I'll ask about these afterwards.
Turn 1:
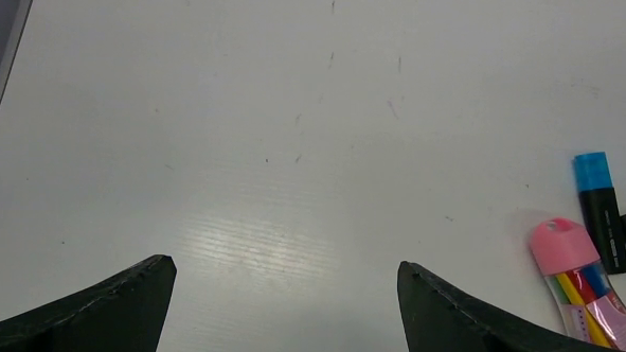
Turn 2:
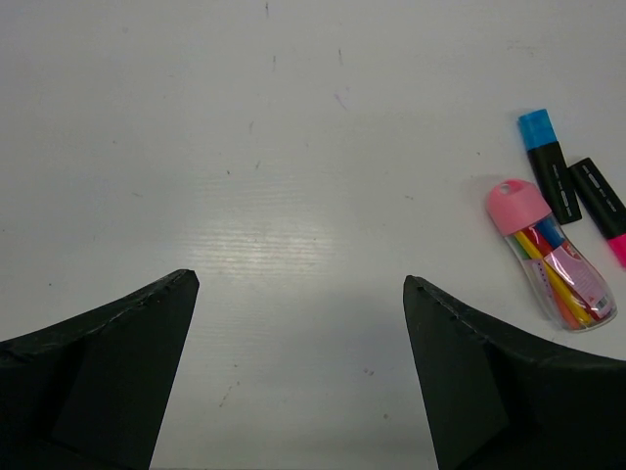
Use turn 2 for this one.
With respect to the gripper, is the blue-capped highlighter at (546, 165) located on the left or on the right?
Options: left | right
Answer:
right
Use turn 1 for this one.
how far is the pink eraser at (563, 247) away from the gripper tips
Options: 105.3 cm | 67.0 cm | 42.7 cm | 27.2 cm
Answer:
27.2 cm
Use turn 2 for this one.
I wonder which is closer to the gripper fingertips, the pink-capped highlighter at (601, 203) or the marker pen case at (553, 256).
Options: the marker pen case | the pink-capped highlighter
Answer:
the marker pen case
